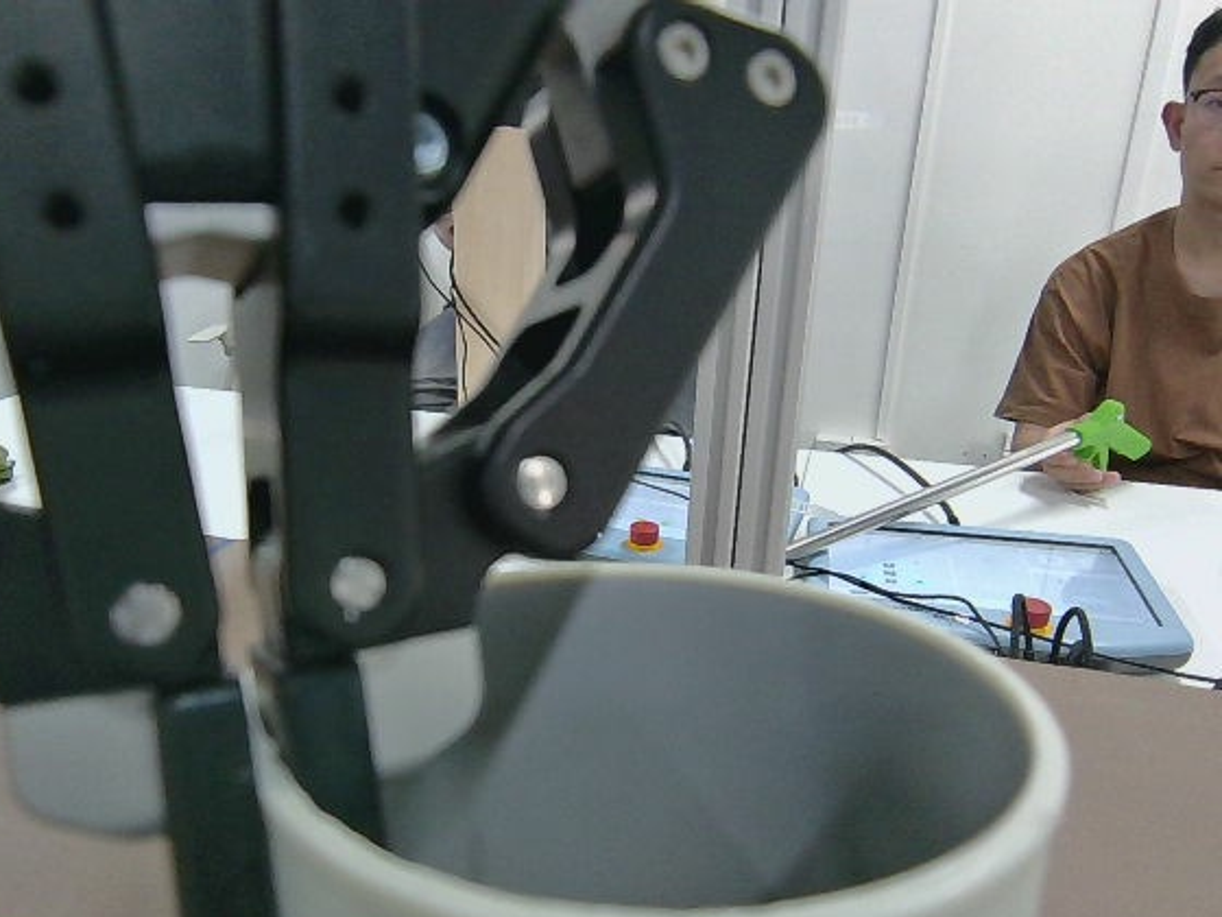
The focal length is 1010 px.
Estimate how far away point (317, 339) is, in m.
0.091
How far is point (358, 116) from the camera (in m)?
0.089
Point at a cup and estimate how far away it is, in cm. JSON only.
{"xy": [734, 808], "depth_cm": 14.3}
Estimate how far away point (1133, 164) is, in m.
2.131
